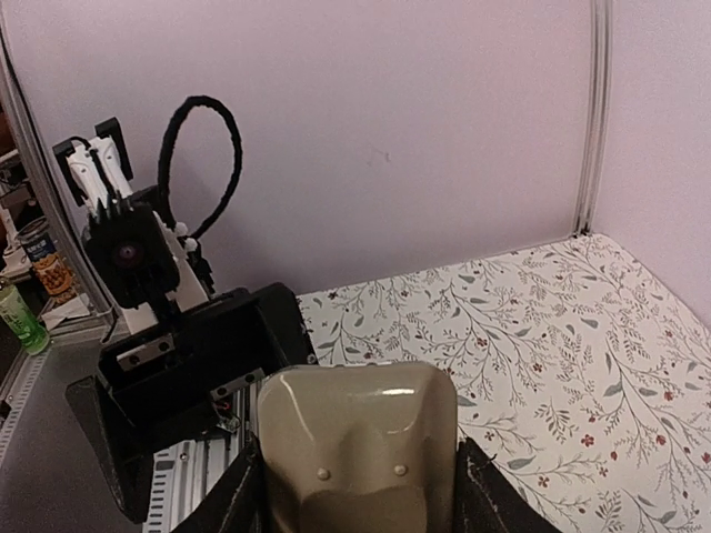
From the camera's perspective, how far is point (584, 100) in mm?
604

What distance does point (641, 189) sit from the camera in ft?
1.83

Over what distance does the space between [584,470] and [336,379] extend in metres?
0.42

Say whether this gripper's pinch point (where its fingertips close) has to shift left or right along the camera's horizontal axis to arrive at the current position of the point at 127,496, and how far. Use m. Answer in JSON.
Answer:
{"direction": "left", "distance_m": 0.098}

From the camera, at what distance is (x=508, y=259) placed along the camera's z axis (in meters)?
0.67

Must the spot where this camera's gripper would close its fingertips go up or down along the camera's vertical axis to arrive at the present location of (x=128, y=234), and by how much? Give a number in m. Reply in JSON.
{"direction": "up", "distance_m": 0.065}

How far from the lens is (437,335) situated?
0.54m

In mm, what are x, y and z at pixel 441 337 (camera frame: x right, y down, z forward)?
(124, 107, 541)

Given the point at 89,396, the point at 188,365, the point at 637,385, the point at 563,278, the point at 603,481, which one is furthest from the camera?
the point at 563,278

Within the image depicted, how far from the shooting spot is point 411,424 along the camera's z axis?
0.254 feet

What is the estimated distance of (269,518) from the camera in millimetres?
80

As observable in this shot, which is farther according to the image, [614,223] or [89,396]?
[614,223]

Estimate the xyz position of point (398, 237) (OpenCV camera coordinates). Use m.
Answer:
(0.076, -0.050, 0.696)

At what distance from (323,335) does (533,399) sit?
319mm

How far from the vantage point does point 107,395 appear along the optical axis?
16.0cm

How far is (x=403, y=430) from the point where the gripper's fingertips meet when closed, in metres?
0.03

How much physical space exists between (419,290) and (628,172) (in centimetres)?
47.2

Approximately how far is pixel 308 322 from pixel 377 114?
35.1cm

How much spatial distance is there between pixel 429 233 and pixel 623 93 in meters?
0.47

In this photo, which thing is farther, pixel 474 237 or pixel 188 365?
pixel 474 237

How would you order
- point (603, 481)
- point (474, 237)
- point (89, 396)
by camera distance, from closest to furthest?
point (89, 396) < point (603, 481) < point (474, 237)

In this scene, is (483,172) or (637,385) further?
(483,172)

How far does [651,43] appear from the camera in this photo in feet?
1.39

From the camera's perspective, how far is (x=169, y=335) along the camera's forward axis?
7.25 inches

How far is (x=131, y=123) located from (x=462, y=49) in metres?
0.54

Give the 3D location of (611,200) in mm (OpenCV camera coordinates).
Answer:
(522, -131, 652)

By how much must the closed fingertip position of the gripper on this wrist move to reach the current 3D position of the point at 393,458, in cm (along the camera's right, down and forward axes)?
(0.7, -1.0, -1.8)
